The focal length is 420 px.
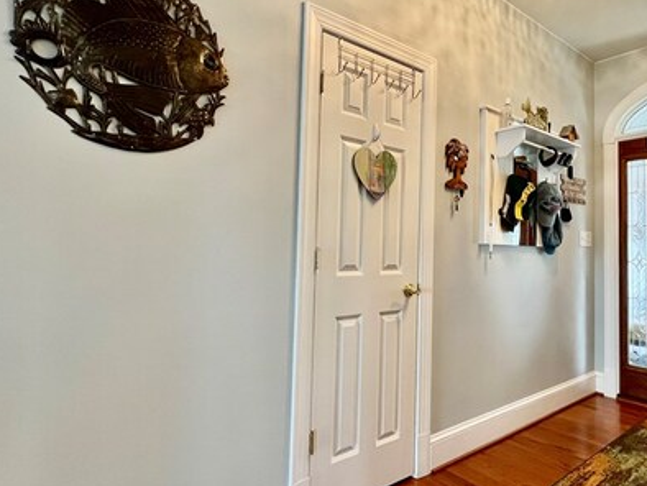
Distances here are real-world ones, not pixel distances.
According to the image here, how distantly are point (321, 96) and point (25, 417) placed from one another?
57.4 inches

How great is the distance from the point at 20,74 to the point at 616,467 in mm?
3043

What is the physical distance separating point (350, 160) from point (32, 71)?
3.66 feet

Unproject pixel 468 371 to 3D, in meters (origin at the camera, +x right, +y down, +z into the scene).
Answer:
(0.88, 0.76, 2.37)

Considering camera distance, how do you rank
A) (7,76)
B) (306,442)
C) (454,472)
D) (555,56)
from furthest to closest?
(555,56) > (454,472) > (306,442) > (7,76)

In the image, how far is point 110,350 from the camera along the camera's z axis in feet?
4.68

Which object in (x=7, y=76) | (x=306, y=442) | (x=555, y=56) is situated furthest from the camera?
(x=555, y=56)

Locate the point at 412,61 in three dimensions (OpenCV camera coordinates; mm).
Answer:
(475, -931, 2060)

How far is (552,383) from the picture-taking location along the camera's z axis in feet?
9.44

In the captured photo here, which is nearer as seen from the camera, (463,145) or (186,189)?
(186,189)

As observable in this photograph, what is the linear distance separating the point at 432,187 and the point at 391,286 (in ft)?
1.90

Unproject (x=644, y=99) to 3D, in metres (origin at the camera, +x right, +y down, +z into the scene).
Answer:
(2.56, -1.14, 2.93)

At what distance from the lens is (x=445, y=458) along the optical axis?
2.25m

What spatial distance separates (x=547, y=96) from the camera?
285 centimetres

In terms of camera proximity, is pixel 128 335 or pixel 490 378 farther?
pixel 490 378

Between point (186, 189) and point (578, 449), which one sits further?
point (578, 449)

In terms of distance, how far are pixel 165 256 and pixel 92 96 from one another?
1.76 feet

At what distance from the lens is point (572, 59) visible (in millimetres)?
3065

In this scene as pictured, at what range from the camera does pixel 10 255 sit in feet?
4.28

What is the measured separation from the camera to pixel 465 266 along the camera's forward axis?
2354mm

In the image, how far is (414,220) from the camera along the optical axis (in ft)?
6.94

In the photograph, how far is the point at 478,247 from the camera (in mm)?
2419

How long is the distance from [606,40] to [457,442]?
3110 mm
